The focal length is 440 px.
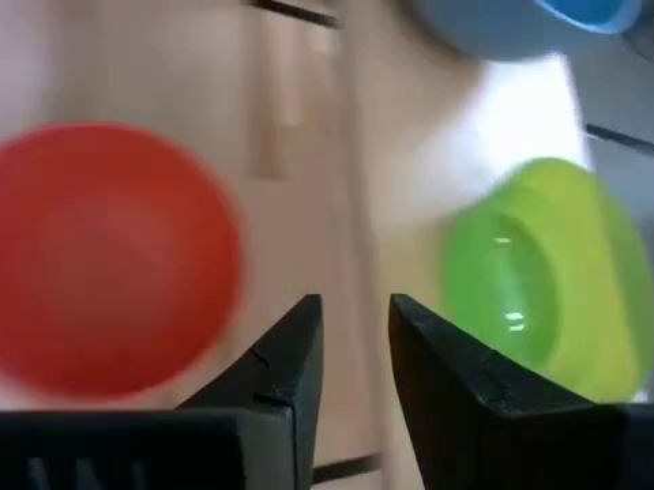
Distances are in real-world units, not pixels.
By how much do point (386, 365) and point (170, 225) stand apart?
16.7 cm

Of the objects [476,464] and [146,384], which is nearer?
[476,464]

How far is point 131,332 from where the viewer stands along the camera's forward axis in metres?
0.27

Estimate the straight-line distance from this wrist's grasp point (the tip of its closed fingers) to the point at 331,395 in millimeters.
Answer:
249

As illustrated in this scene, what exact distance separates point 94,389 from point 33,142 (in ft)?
0.42

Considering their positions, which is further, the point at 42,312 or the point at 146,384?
the point at 42,312

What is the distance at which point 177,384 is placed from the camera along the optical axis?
0.951ft

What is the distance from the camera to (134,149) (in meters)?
0.25

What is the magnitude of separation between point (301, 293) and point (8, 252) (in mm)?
192

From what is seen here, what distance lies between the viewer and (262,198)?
0.35 meters

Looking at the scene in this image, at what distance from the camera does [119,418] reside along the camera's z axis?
35 mm

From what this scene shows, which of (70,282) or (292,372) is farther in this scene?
(70,282)

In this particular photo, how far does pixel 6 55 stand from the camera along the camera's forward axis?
28.9cm

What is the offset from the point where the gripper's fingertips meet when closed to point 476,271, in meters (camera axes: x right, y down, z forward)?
(0.069, -0.004, 0.125)

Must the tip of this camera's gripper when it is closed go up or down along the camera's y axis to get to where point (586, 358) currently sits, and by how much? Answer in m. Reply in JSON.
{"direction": "down", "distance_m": 0.041}

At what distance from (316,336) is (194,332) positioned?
0.19 metres

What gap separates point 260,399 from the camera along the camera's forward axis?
60mm

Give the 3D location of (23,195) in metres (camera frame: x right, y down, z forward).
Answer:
(-0.162, -0.027, 0.234)

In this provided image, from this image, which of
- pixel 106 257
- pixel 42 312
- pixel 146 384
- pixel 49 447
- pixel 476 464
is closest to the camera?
pixel 49 447

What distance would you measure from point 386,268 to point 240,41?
0.27m

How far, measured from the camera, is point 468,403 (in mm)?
66

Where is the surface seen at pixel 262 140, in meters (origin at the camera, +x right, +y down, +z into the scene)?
(-0.053, -0.086, 0.365)

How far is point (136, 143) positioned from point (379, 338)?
0.563 feet

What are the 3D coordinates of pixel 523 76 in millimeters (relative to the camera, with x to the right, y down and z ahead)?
(134, -114, 302)

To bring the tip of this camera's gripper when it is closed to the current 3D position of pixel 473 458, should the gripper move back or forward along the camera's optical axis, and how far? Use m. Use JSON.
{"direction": "back", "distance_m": 0.044}

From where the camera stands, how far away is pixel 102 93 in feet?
1.03

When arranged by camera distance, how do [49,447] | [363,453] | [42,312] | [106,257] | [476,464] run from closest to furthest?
[49,447], [476,464], [42,312], [106,257], [363,453]
